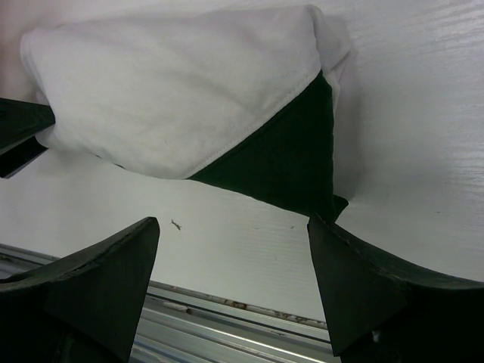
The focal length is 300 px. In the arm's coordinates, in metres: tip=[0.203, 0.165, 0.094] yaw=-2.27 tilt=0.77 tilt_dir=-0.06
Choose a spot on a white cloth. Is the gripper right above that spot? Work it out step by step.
White cloth: pixel (155, 94)
Where the gripper would land: (260, 204)
Gap right in the picture ≈ -0.065 m
Gap up in the picture ≈ 0.062 m
Picture right, in the arm's axes = (cos(yaw), sin(yaw)) = (cos(-2.27), sin(-2.27)) = (-0.644, -0.765)
Picture up, in the arm's axes = (-sin(yaw), cos(yaw)) = (0.765, -0.644)
Move = gap right × picture right + gap up × picture up = -0.065 × (-0.644, -0.765) + 0.062 × (0.765, -0.644) = (0.089, 0.010) m
Target = tip + move = (0.203, 0.165) + (0.089, 0.010) = (0.292, 0.175) m
Length of the move = √(0.089² + 0.010²) = 0.090 m
Lined up (within 0.02 m)? 0.090 ≥ 0.02, so no
